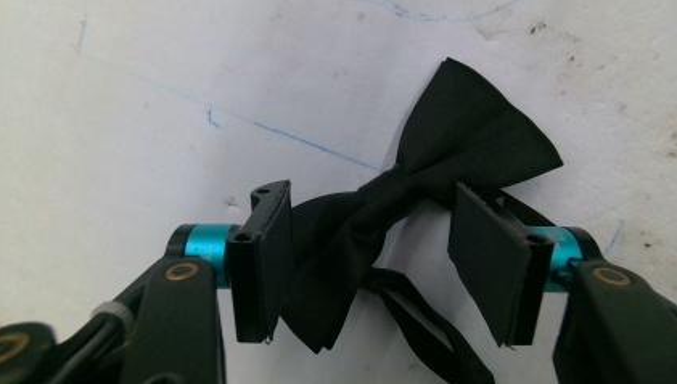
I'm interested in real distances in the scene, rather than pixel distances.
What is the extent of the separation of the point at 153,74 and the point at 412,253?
12.1 cm

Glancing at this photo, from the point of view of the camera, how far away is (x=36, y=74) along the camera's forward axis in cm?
14.8

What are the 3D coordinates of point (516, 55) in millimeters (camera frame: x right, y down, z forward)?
(57, -44, 111)

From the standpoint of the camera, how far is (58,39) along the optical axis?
0.473 ft

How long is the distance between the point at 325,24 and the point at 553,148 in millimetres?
84

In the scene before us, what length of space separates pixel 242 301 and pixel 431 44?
0.324 feet

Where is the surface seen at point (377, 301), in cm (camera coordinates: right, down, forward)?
(1.4, 4.0, 12.7)

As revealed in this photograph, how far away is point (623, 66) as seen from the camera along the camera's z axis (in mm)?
106

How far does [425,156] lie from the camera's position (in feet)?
0.300

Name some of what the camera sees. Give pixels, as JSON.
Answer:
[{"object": "black bow tie", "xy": [423, 174]}]

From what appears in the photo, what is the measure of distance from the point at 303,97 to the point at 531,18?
0.258 ft

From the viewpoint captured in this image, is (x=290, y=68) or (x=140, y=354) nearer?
(x=140, y=354)

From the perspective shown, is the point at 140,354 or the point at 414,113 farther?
the point at 414,113

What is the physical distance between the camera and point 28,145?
0.498 ft

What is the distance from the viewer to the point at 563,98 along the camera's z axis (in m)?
0.110

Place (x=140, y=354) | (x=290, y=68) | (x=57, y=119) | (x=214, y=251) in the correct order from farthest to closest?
(x=57, y=119)
(x=290, y=68)
(x=214, y=251)
(x=140, y=354)

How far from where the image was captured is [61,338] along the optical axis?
0.157 meters

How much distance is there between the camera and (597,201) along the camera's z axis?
110 mm
